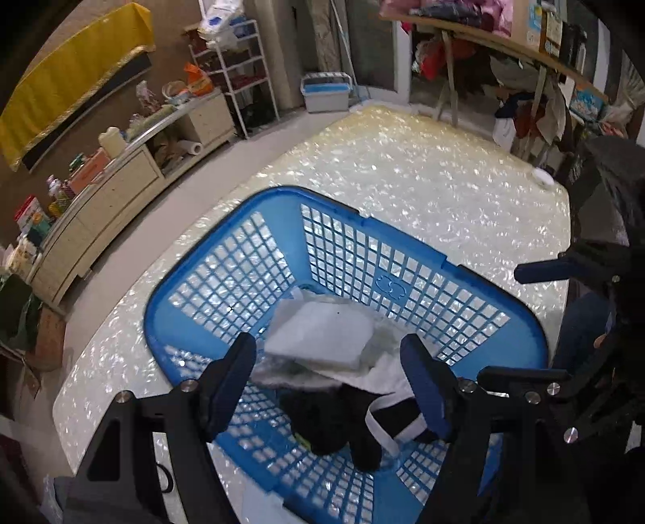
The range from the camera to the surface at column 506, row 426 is 0.05 meters.
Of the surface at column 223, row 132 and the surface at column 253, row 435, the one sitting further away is the surface at column 223, row 132.
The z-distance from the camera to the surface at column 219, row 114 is 1.24 meters.
